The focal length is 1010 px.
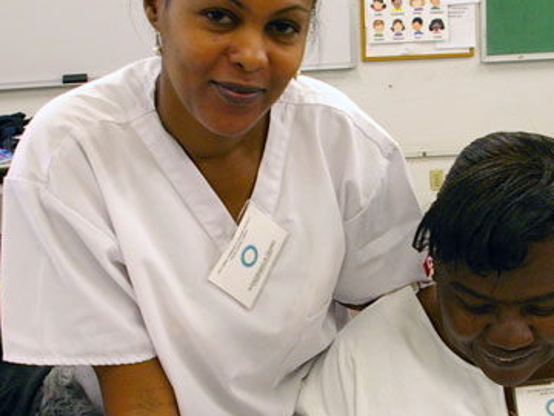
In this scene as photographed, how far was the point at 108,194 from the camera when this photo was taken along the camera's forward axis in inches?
46.1

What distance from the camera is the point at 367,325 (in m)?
1.26

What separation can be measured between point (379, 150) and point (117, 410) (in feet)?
1.51

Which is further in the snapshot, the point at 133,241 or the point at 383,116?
the point at 383,116

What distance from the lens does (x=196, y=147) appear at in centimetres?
122

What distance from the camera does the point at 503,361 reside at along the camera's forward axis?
3.65ft

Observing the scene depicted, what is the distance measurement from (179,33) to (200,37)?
0.10ft

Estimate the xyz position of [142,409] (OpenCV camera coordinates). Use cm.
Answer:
(-15, 23, 115)

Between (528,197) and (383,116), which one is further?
(383,116)

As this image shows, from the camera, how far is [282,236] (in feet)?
4.03

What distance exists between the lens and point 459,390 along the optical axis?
1.18 m

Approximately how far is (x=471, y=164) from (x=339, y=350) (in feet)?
0.97

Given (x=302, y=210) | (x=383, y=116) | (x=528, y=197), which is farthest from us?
(x=383, y=116)

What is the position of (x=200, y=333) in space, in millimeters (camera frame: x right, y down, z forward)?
(-89, 148, 1186)

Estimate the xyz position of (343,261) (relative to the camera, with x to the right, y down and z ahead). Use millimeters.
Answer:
(87, 69, 1309)

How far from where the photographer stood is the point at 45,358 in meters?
1.17

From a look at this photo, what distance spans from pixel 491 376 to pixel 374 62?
4.60 metres

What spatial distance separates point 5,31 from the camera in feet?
17.8

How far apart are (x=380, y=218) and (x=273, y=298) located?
189 millimetres

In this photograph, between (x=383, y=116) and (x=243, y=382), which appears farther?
(x=383, y=116)

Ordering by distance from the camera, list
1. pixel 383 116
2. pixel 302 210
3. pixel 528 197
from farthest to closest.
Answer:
pixel 383 116, pixel 302 210, pixel 528 197

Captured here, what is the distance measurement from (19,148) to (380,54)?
14.9 ft

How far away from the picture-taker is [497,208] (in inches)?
41.5
